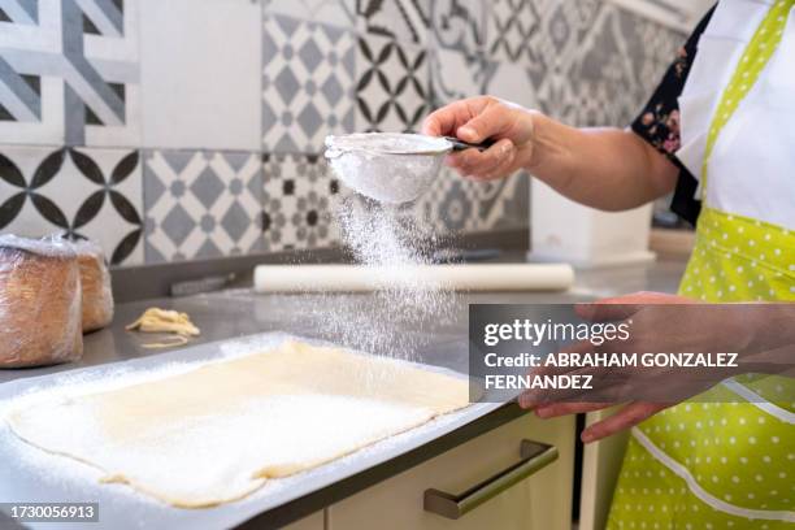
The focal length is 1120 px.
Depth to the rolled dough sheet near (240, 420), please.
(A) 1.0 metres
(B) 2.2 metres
(A) 1.0 metres
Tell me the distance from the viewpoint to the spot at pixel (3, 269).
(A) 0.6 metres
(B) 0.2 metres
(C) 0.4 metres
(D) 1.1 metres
(D) 1.1 metres
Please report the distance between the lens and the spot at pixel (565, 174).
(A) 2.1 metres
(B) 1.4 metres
(B) 1.4 metres
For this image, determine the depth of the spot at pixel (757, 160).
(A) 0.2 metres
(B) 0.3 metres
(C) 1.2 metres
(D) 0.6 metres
(C) 1.2 metres
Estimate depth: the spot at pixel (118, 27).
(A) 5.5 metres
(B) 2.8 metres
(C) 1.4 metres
(C) 1.4 metres
